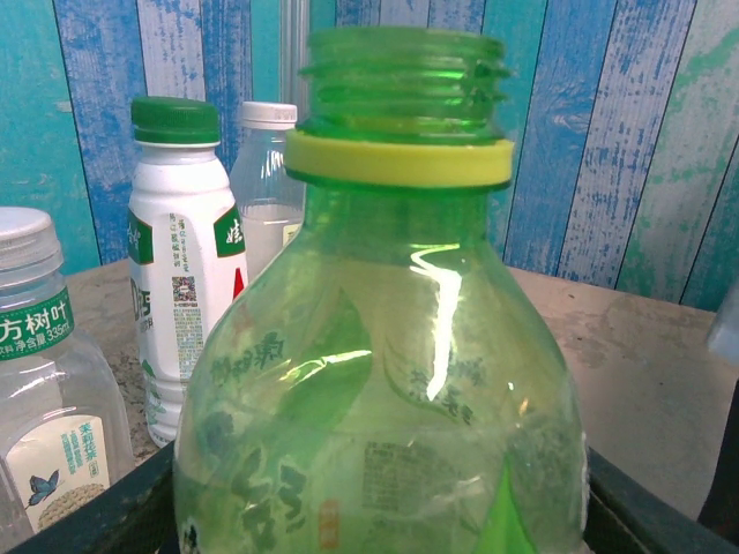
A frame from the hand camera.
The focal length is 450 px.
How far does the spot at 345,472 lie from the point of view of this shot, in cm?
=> It's about 4.8 centimeters away.
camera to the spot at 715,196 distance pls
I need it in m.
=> The depth is 0.551 meters.
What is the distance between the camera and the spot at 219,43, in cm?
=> It's 64.2 centimeters away.
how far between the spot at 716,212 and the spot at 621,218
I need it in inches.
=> 4.1 inches
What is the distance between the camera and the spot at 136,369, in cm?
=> Close to 35.1 centimeters.
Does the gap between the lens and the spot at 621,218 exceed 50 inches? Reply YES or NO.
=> NO
